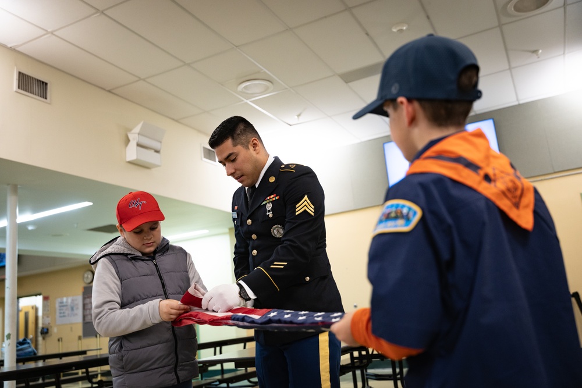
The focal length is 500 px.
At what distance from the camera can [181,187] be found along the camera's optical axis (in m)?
6.61

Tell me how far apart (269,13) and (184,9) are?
0.74 meters

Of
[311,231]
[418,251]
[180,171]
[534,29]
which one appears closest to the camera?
[418,251]

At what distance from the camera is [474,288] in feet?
2.81

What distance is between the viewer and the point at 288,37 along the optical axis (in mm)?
4891

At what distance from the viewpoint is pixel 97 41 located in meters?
4.68

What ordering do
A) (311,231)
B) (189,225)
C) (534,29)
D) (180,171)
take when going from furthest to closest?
1. (189,225)
2. (180,171)
3. (534,29)
4. (311,231)

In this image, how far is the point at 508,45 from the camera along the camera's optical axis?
5520 millimetres

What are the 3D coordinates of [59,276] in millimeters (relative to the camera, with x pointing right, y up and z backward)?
(-5705, -2038, -12281)

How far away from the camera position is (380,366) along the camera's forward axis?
24.5 ft

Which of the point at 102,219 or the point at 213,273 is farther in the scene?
the point at 213,273

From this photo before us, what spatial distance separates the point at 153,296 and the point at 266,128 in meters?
5.40

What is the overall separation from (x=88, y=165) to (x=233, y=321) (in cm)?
430

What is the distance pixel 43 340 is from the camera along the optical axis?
40.3 ft

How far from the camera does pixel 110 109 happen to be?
18.8 feet

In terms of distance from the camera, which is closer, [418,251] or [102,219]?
[418,251]

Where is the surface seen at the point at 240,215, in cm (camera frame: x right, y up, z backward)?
(-22, -9, -213)

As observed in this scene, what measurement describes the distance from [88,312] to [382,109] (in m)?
11.8

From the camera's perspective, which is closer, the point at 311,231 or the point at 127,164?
the point at 311,231

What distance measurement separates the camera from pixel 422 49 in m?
0.98

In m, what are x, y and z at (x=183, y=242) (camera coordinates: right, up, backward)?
(-2.09, -0.95, -9.64)

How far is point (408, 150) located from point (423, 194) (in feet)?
0.57

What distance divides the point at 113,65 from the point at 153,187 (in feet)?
5.25
